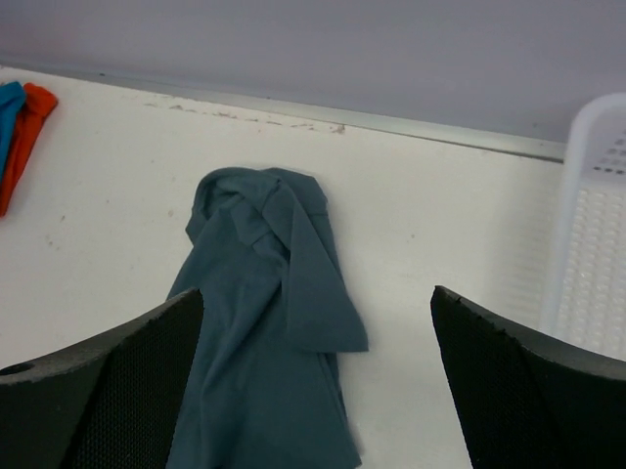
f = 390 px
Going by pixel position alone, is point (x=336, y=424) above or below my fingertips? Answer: below
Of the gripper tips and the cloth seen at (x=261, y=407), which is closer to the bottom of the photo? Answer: the cloth seen at (x=261, y=407)
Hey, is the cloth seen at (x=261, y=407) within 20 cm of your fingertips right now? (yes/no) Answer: no
